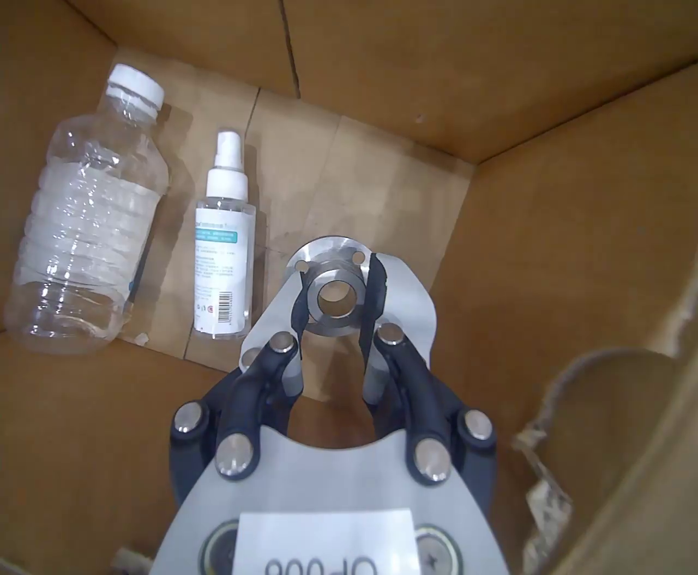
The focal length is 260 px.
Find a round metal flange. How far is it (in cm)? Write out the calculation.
Pixel: (325, 260)
Edge pixels: (317, 333), (331, 236)
Apparent span = √((331 - 317)² + (333 - 236)²) = 98 px
Real span ≈ 5.0 cm
Depth = focal length · real span / apparent span = 260 · 5.0 / 98 = 13.3 cm
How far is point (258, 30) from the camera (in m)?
0.12
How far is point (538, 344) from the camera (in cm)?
9.6
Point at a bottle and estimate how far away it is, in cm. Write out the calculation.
Pixel: (224, 262)
Edge pixels: (224, 338), (226, 130)
Apparent span = √((226 - 224)² + (338 - 130)²) = 208 px
Real span ≈ 13.4 cm
Depth = focal length · real span / apparent span = 260 · 13.4 / 208 = 16.8 cm
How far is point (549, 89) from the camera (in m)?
0.10
